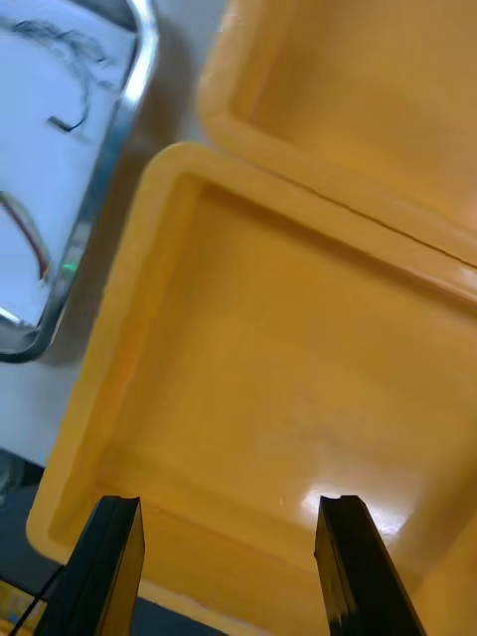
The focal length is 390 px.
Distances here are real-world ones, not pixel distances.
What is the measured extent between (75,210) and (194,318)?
11.2 centimetres

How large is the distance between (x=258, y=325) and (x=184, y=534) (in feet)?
0.64

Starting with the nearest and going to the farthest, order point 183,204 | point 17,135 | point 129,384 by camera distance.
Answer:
point 183,204, point 17,135, point 129,384

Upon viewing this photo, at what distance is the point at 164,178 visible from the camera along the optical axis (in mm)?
198

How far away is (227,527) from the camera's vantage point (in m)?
0.34

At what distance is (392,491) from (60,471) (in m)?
0.26

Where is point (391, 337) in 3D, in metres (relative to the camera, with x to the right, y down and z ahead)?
(0.115, 0.014, 0.279)

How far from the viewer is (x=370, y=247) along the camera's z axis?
0.655 ft

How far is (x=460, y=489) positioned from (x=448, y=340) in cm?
13.0

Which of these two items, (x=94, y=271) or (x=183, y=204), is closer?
(x=183, y=204)

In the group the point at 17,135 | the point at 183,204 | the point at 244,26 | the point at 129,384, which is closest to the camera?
the point at 244,26

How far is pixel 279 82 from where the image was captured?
0.24m

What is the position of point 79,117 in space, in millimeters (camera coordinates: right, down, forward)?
(-98, -130, 253)

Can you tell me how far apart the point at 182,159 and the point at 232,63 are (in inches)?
1.90

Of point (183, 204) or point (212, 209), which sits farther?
point (212, 209)

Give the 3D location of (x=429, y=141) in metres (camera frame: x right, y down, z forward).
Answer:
(0.123, -0.108, 0.239)

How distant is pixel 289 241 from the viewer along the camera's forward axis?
266 millimetres

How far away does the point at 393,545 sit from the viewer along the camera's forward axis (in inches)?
13.10

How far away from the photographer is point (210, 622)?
0.29m

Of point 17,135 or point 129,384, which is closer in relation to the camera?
point 17,135

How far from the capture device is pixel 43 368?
31.9cm

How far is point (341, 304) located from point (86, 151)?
7.93 inches

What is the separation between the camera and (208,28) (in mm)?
233
